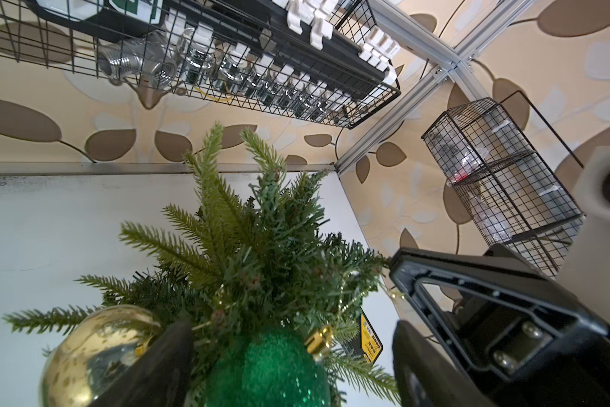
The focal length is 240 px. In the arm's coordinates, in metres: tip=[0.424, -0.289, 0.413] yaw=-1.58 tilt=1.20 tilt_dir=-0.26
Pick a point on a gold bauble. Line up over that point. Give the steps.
Gold bauble: at (110, 339)
Spot straight below the gripper: (151, 380)
Error right in the picture: about -0.060 m
Error up in the picture: about 0.001 m
Picture right, in the arm's axes = (cos(yaw), sin(yaw)) = (cos(-1.58), sin(-1.58)) = (-0.009, -1.000)
Picture up, in the arm's axes = (-sin(yaw), cos(yaw)) = (1.000, -0.009)
Move = error right * picture right + error up * picture up = -0.060 * (-0.009, -1.000) + 0.001 * (1.000, -0.009) = (0.002, 0.060) m
Goal = tip + move = (0.424, -0.289) + (0.002, 0.060) = (0.426, -0.229) m
Length of the move = sqrt(0.002^2 + 0.060^2) = 0.060 m
Already lined up (within 0.02 m)? 0.060 >= 0.02, so no
